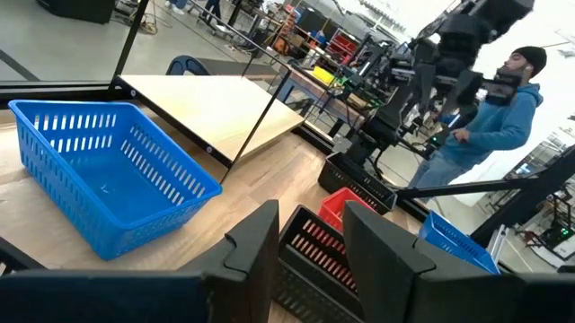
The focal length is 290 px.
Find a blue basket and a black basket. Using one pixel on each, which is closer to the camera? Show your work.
Blue basket: pixel (128, 187), depth ≈ 30.1 cm
Black basket: pixel (342, 174), depth ≈ 55.9 cm
Compare the depths: 30.1 < 55.9
Answer: blue basket
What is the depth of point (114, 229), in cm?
19.5
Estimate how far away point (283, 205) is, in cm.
45.0
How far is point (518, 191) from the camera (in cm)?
65.5
